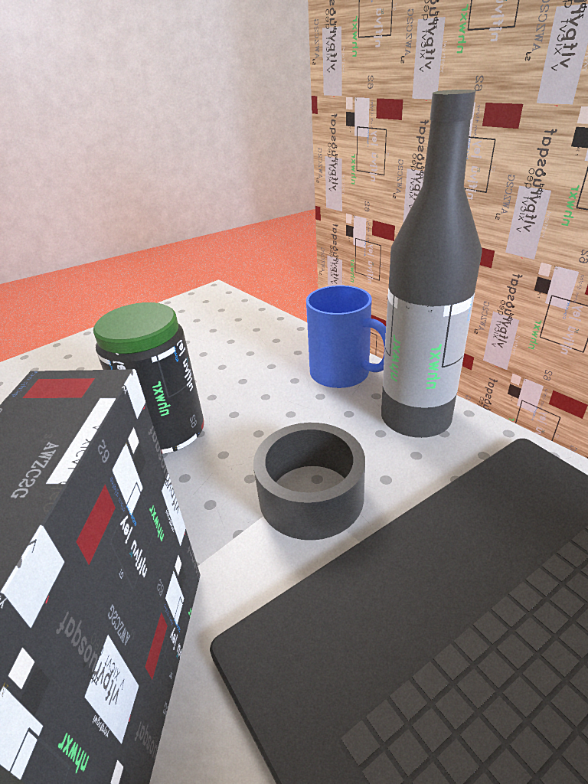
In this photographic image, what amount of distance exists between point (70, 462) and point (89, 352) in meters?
0.516

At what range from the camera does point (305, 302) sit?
2.400 m

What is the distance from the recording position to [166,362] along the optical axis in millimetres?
436

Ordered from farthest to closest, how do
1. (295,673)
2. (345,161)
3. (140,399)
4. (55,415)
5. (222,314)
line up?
(345,161), (222,314), (295,673), (140,399), (55,415)

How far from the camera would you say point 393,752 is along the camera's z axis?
10.58 inches

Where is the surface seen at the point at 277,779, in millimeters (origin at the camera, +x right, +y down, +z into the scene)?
(-9, 215, 264)

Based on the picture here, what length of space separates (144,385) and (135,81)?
296.4 cm

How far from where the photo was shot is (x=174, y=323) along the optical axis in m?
0.440

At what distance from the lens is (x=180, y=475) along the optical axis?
0.471 meters

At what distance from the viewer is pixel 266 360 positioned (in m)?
0.628

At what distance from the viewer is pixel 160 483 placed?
0.971 ft

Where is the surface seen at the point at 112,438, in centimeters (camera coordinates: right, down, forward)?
(-8.9, 2.3, 23.4)

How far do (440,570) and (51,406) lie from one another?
0.950 ft

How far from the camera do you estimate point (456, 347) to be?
1.425 feet

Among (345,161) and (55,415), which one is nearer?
(55,415)

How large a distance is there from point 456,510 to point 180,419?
0.891 feet

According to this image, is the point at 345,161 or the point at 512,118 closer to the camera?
the point at 512,118

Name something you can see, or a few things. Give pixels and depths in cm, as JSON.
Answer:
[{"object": "jar", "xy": [156, 367], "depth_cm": 43.2}, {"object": "mug", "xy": [341, 335], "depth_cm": 52.7}]
